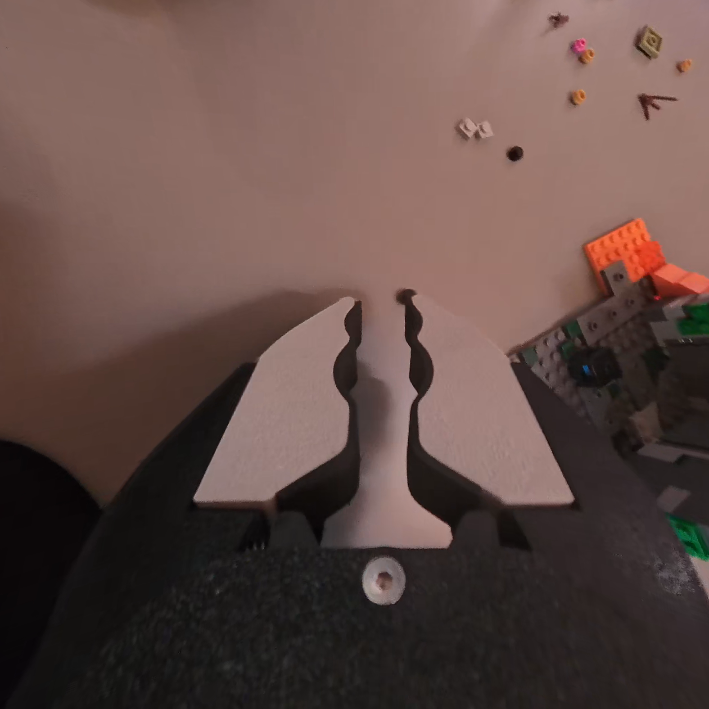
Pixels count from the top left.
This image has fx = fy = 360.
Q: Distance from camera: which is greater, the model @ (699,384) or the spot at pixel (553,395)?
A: It would be the model @ (699,384).
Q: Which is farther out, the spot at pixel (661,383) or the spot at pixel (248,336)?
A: The spot at pixel (661,383), by depth.
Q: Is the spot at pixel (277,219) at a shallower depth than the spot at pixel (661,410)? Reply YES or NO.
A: YES.
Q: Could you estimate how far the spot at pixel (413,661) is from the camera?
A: Depth: 0.045 metres.
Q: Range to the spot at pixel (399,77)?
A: Maybe 0.169 metres.
